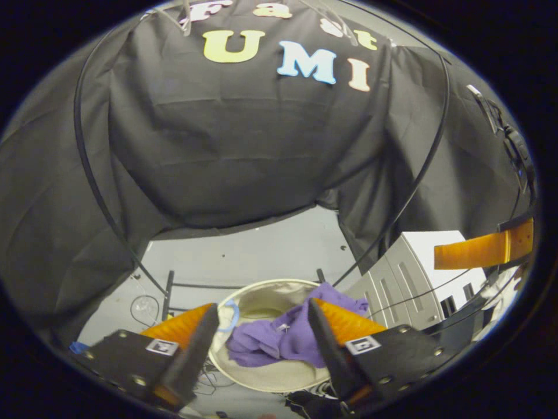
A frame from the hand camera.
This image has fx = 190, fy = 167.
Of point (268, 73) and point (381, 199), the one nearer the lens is point (268, 73).
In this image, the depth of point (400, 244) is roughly 553 millimetres.
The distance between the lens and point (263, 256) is 1067 millimetres.
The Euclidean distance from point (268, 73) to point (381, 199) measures 1173 millimetres.
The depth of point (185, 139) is 855 millimetres.
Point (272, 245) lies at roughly 1146 millimetres from the camera.
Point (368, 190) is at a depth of 1254 millimetres.
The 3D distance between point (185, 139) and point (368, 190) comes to 1264 millimetres.
